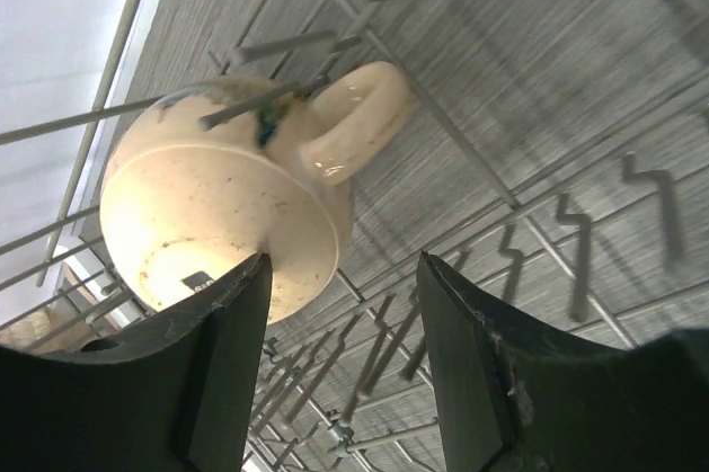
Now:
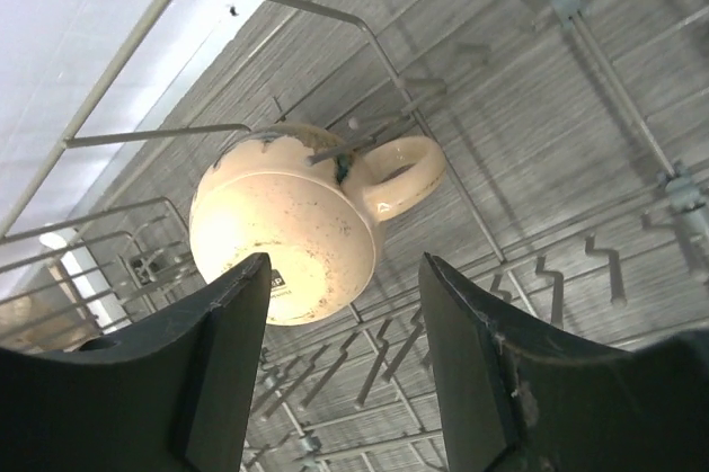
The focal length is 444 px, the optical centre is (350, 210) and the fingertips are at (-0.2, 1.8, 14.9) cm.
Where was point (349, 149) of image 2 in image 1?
[283, 97]
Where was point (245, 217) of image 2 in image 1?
[145, 212]
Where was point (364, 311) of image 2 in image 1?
[367, 286]
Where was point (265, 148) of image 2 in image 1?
[162, 116]
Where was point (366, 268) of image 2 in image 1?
[325, 249]
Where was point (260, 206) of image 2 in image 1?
[160, 194]
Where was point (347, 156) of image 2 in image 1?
[278, 106]
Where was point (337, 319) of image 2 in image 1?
[336, 299]
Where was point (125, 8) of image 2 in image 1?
out of view
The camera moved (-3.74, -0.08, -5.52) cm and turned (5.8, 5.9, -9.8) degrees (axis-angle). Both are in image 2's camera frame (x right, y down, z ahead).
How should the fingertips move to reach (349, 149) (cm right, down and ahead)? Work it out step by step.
Match in image 1: (283, 97)
Lens distortion: small
Without the rotation = (283, 97) rotated by (-5.8, -5.9, 9.8) degrees = (254, 128)
Disparity in x = 254 − 349 = -95 px
Pixels from centre = 254 − 350 = -96 px
Depth = (focal length × move right − pixels from centre × move ahead) / disparity = (444 × (-3.74) − (-96) × (-5.52)) / (-95) = (-1660.56 − 529.92) / (-95) = -2190.48 / (-95) = 23.1 cm
Right of the camera = (x − centre x) × depth / focal length = (349 − 350) × 23.1 / 444 = -0.1 cm
Down from the camera = (y − centre y) × depth / focal length = (149 − 210) × 23.1 / 444 = -3.2 cm
From the fingertips = (right, down, depth) − fingertips = (-0.1, -3.2, 23.1) − (-0.2, 1.8, 14.9) = (0.1, -5.0, 8.2) cm
If I closed now, would that point be between the fingertips? no
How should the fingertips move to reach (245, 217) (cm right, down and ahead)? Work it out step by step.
Match in image 1: (145, 212)
Lens distortion: small
Without the rotation = (145, 212) rotated by (-5.8, -5.9, 9.8) degrees = (85, 217)
Disparity in x = 85 − 245 = -160 px
Pixels from centre = 85 − 350 = -265 px
Depth = (focal length × move right − pixels from centre × move ahead) / disparity = (444 × (-3.74) − (-265) × (-5.52)) / (-160) = (-1660.56 − 1462.8) / (-160) = -3123.36 / (-160) = 19.5 cm
Right of the camera = (x − centre x) × depth / focal length = (245 − 350) × 19.5 / 444 = -4.6 cm
Down from the camera = (y − centre y) × depth / focal length = (217 − 210) × 19.5 / 444 = 0.3 cm
From the fingertips = (right, down, depth) − fingertips = (-4.6, 0.3, 19.5) − (-0.2, 1.8, 14.9) = (-4.4, -1.5, 4.6) cm
If I closed now, would that point be between the fingertips? no
